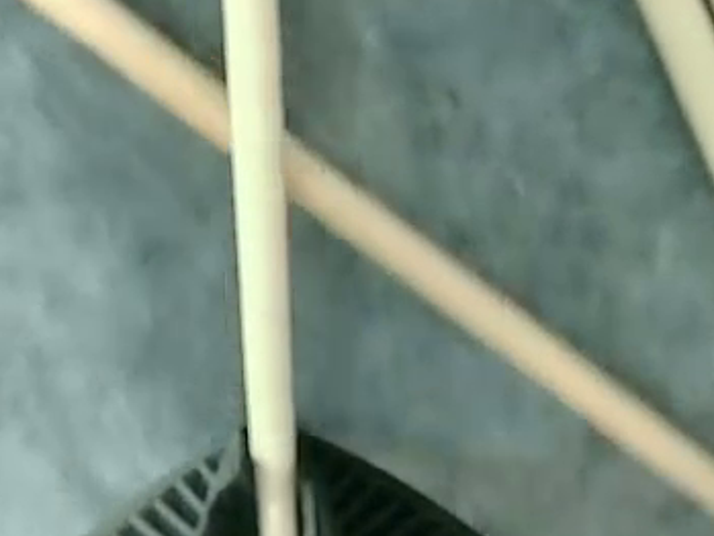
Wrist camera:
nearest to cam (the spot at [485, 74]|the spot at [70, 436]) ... spot at [485, 74]
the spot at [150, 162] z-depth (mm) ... 121
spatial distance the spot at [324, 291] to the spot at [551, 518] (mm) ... 55
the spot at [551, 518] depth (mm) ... 149
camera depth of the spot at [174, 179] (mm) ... 122
